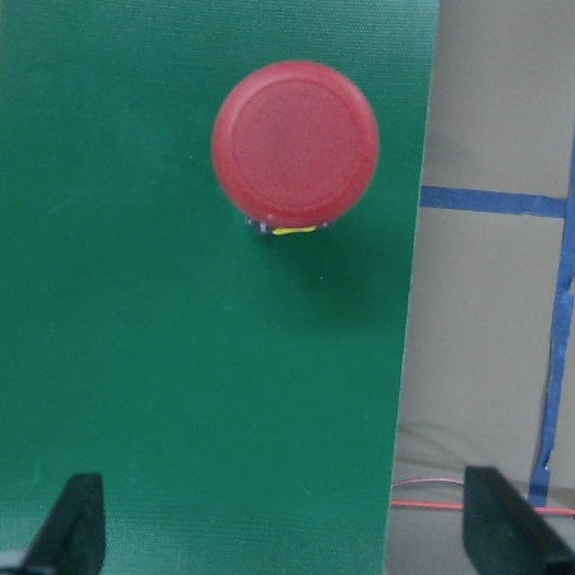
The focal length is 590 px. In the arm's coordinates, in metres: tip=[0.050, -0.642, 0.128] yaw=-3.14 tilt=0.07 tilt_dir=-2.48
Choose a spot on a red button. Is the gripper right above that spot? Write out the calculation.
Red button: at (297, 128)
Going straight down, the gripper lands at: (260, 415)
Offset right in the image: about 0.007 m
Offset up in the image: about 0.094 m
Image right, in the arm's axes = (cos(yaw), sin(yaw)) = (cos(-3.14), sin(-3.14)) = (-1.000, -0.002)
Image up, in the arm's axes = (-sin(yaw), cos(yaw)) = (0.002, -1.000)
Move = offset right * image right + offset up * image up = 0.007 * (-1.000, -0.002) + 0.094 * (0.002, -1.000) = (-0.007, -0.094) m
Target = tip + move = (0.050, -0.642) + (-0.007, -0.094) = (0.043, -0.736) m
Distance to move = sqrt((-0.007)^2 + (-0.094)^2) = 0.094 m
Lined up (within 0.02 m)? 0.094 >= 0.02, so no
